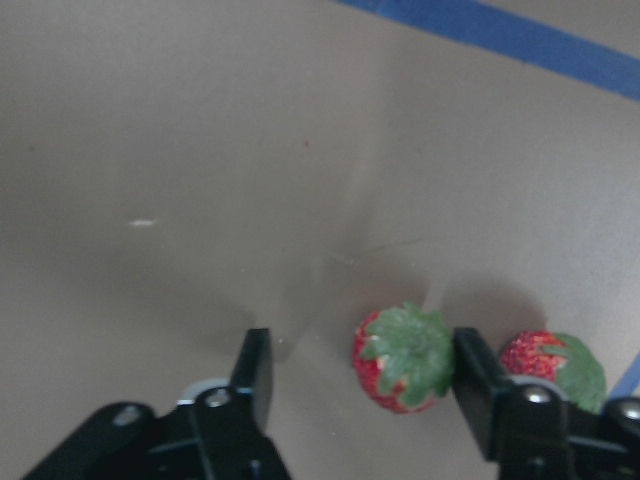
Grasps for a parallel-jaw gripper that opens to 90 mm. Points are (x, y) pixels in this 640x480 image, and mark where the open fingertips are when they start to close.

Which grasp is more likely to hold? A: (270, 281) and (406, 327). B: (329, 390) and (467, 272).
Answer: B

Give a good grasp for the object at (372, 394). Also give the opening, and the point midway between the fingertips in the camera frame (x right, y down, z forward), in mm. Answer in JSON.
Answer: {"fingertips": [[316, 363], [476, 304]], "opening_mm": 54, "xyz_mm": [21, 30, 148]}

